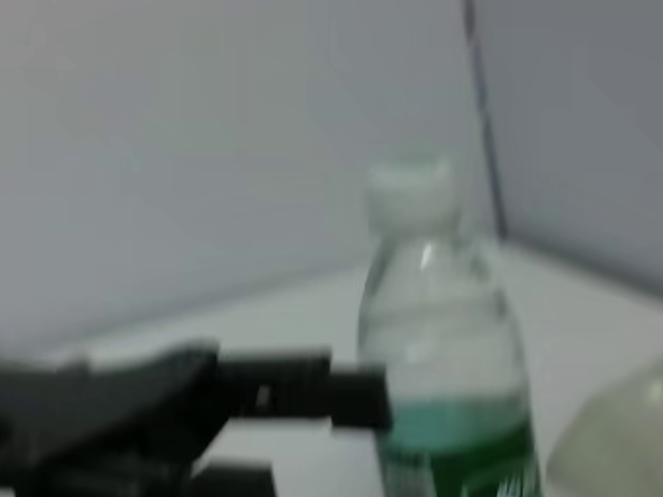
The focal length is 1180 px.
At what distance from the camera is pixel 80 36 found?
0.803 metres

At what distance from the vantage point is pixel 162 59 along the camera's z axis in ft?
2.704

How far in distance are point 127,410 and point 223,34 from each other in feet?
1.749

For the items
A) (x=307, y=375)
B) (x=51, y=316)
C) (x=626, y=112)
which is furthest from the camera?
(x=51, y=316)

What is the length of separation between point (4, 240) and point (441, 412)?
49.5cm

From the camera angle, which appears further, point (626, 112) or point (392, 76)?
point (392, 76)

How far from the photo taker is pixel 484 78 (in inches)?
35.50

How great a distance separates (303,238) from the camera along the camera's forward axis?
0.892m

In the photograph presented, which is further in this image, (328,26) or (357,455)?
(328,26)

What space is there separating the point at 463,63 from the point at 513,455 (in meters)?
0.533

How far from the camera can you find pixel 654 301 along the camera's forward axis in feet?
2.530

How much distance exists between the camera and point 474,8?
2.899 feet

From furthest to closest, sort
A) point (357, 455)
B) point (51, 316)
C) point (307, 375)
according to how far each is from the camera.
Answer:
point (51, 316), point (357, 455), point (307, 375)

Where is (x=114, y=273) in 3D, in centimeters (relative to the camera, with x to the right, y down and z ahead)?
(-15.7, 1.8, 85.1)

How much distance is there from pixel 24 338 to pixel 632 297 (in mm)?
421

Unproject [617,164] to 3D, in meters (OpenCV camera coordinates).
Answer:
(0.184, -0.054, 0.766)

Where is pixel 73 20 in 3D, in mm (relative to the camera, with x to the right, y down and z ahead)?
(-174, -154, 798)

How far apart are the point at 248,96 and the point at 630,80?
0.892ft

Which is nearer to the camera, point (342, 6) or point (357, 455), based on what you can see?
point (357, 455)

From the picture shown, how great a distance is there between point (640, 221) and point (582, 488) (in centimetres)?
35.3

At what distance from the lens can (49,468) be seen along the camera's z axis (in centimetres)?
31.5

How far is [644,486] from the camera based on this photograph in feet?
1.530

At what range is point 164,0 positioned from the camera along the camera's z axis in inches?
32.10
